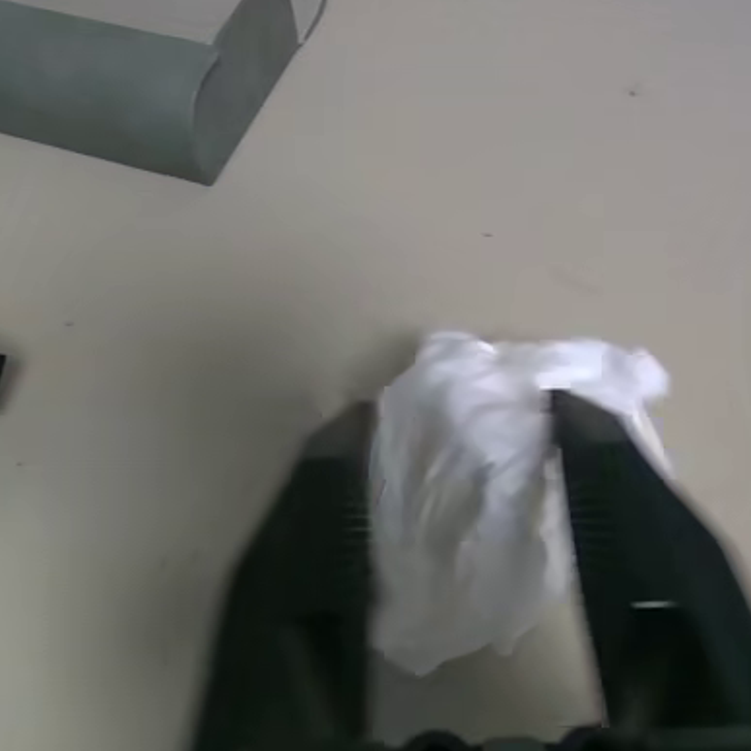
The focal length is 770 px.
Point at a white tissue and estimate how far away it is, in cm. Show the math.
Position in the image: (474, 559)
Opposite edges: (519, 344), (519, 637)
Size in pixels = 637 − 344 = 293 px
True size ≈ 5.2 cm
Depth = focal length × true size / size in pixels = 770 × 5.2 / 293 = 13.7 cm
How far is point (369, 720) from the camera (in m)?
0.128
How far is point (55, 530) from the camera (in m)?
0.153
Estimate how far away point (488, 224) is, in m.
0.191
